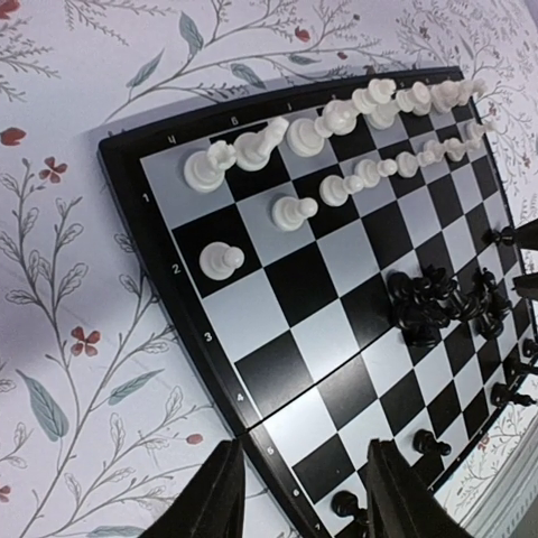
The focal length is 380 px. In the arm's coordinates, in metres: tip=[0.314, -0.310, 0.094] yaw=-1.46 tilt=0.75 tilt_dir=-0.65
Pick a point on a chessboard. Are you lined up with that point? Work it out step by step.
Chessboard: at (304, 361)
Going straight down, the gripper lands at: (214, 393)
Offset right in the image ≈ 0.044 m
Offset up in the image ≈ 0.010 m
Image right, in the arm's axes = (cos(yaw), sin(yaw)) = (cos(-1.46), sin(-1.46)) = (0.111, -0.994)
Image up, in the arm's axes = (-sin(yaw), cos(yaw)) = (0.994, 0.111)
Move = offset right * image right + offset up * image up = 0.044 * (0.111, -0.994) + 0.010 * (0.994, 0.111) = (0.015, -0.043) m
Goal = tip + move = (0.314, -0.310) + (0.015, -0.043) = (0.329, -0.353) m
Distance to move = sqrt(0.015^2 + (-0.043)^2) = 0.046 m
Lined up (within 0.02 m)? 0.046 >= 0.02, so no
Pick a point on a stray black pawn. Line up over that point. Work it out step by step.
Stray black pawn: at (426, 443)
Going straight down, the gripper lands at: (214, 393)
Offset right in the image ≈ 0.132 m
Offset up in the image ≈ -0.054 m
Image right, in the arm's axes = (cos(yaw), sin(yaw)) = (cos(-1.46), sin(-1.46)) = (0.111, -0.994)
Image up, in the arm's axes = (-sin(yaw), cos(yaw)) = (0.994, 0.111)
Move = offset right * image right + offset up * image up = 0.132 * (0.111, -0.994) + (-0.054) * (0.994, 0.111) = (-0.039, -0.137) m
Goal = tip + move = (0.314, -0.310) + (-0.039, -0.137) = (0.275, -0.447) m
Distance to move = sqrt((-0.039)^2 + (-0.137)^2) = 0.142 m
Lined up already (within 0.02 m)? 0.142 >= 0.02, so no
